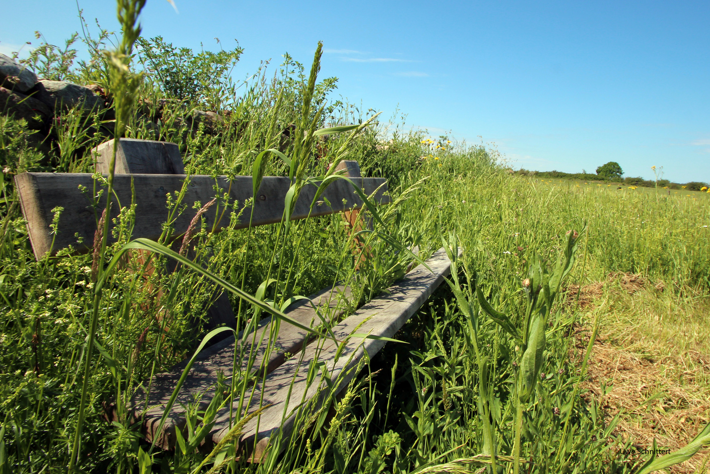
[INFO] breadth of the broad green leaf @ [532, 358]: 0.03 metres
[INFO] the wooden plank @ [154, 204] width across: 0.14 metres
[INFO] larger camera distance the wooden plank @ [154, 204] or the broad green leaf @ [532, 358]: the wooden plank
